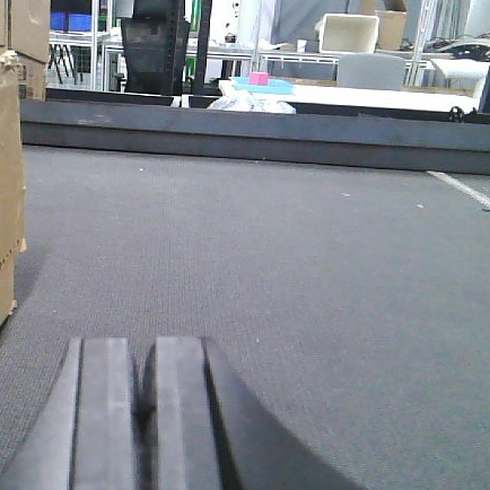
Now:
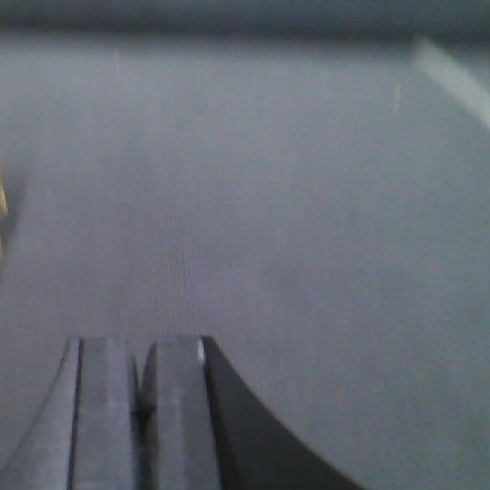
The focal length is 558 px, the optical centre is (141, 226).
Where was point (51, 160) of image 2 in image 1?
[75, 235]
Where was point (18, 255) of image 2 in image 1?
[38, 307]
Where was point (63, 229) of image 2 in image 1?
[86, 288]
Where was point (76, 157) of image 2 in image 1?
[100, 234]
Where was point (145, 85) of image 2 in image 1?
[167, 185]
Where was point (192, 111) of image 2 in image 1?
[214, 206]
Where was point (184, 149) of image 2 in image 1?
[208, 233]
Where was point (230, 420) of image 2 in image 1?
on the gripper
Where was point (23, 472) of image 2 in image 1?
on the gripper
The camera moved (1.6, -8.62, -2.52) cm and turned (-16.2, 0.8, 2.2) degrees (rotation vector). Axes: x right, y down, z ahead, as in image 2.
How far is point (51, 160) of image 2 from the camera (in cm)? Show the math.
Match in image 1: (75, 235)
Lens distortion: small
Corrected for the turn = (75, 235) rotated by (16.2, -0.8, -2.2) degrees = (62, 76)
Disparity in y = 76 - 160 = -84 px
Pixels from centre = 76 - 226 = -150 px
Depth = (focal length * move down - pixels from centre * move ahead) / disparity = (558 * (-8.62) - (-150) * (-2.52)) / (-84) = (-4809.96 - 378) / (-84) = -5187.96 / (-84) = 61.8 cm
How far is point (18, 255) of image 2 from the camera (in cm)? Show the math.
Match in image 1: (38, 307)
Lens distortion: small
Corrected for the turn = (38, 307) rotated by (16.2, -0.8, -2.2) degrees = (30, 152)
Disparity in y = 152 - 255 = -103 px
Pixels from centre = 152 - 226 = -74 px
Depth = (focal length * move down - pixels from centre * move ahead) / disparity = (558 * (-8.62) - (-74) * (-2.52)) / (-103) = (-4809.96 - 186.48) / (-103) = -4996.44 / (-103) = 48.5 cm
